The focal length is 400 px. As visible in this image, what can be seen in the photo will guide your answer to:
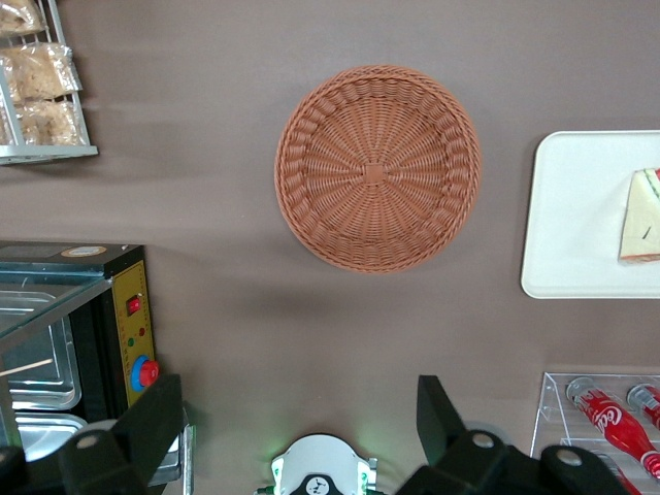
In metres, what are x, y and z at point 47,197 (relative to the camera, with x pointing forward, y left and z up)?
(0.655, 0.470, 0.091)

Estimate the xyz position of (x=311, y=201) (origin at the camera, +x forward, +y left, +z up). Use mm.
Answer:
(626, 33, 80)

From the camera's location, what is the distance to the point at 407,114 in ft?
1.929

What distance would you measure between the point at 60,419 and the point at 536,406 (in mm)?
811

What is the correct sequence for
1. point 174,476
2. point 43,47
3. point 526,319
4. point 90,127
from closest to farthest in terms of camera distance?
point 43,47, point 90,127, point 526,319, point 174,476

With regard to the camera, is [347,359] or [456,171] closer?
[456,171]

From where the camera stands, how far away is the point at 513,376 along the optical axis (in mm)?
711

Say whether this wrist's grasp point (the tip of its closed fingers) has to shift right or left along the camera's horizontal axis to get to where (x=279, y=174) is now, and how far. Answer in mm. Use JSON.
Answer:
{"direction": "left", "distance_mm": 64}

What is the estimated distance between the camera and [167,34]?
1.909 ft

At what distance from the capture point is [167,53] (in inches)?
23.18

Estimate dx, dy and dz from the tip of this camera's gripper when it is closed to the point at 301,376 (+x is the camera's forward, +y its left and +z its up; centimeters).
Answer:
(56.3, 4.5, -17.3)

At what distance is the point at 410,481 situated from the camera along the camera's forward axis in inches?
3.30

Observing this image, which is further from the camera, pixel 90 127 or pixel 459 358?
pixel 459 358

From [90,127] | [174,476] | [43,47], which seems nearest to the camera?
[43,47]

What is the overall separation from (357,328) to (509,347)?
0.882 ft

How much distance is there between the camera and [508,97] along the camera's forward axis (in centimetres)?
58.8

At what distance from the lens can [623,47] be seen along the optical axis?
1.853ft

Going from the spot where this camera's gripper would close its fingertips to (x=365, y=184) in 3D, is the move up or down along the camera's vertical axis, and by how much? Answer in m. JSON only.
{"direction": "up", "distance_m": 0.159}

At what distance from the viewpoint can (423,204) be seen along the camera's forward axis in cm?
62.2

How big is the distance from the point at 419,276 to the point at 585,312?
291 millimetres

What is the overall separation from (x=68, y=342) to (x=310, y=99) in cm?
49.9

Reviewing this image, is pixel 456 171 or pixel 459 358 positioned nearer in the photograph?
pixel 456 171

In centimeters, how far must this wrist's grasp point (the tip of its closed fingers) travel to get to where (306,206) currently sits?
47.6

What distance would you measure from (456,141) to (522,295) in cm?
28.8

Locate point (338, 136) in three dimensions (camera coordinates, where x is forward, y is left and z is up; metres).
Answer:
(0.601, -0.009, 0.175)

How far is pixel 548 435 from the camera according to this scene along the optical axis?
2.426ft

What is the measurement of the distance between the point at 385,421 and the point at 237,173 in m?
0.518
